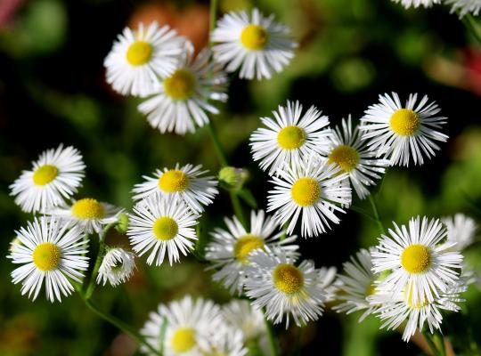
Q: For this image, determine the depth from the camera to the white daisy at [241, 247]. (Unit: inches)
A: 7.4 inches
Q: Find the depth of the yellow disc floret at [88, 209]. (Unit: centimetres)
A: 18.5 centimetres
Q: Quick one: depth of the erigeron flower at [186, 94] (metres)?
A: 0.216 metres
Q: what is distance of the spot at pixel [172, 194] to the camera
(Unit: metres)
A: 0.183 metres
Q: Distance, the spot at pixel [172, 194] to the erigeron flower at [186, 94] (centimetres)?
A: 4.0 centimetres
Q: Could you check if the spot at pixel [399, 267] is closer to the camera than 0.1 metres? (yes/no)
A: no
